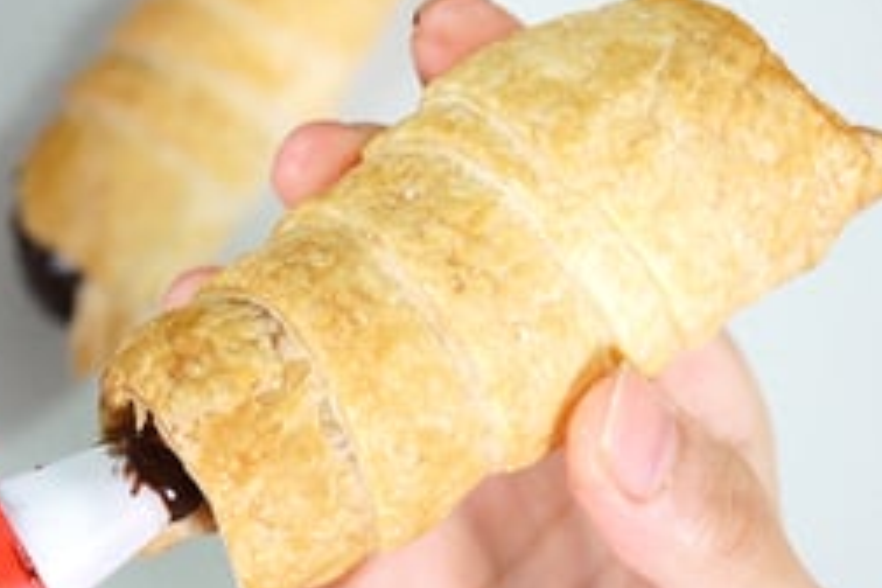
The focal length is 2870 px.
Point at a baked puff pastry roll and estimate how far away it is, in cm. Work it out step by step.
Location: (488, 278)
Edge pixels: (166, 474), (796, 82)
Apparent span = sqrt((796 - 166)**2 + (474 - 82)**2) = 742 px
Actual span ~ 11.4 cm
Distance from the camera = focal length * actual span / apparent span = 2870 * 11.4 / 742 = 44.1 cm
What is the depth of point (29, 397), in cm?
61.4
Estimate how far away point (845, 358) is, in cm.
61.2
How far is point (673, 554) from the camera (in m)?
0.45
